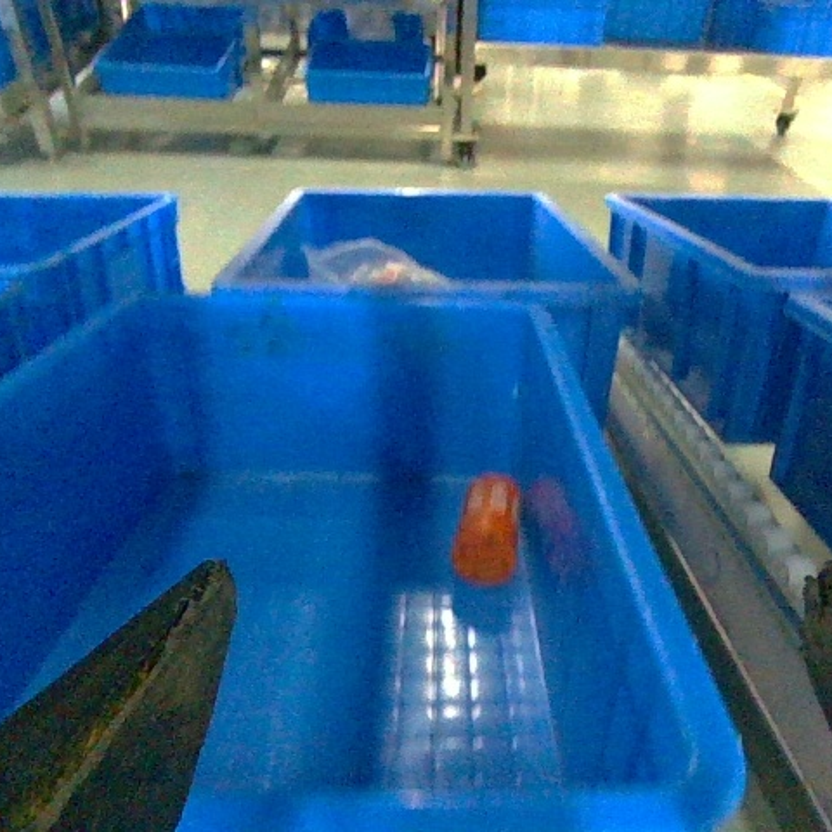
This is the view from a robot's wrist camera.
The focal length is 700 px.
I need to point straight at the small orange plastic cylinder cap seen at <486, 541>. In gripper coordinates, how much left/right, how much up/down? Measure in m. right 0.012 and down 0.232
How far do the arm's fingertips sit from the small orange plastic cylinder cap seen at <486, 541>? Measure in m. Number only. 0.377
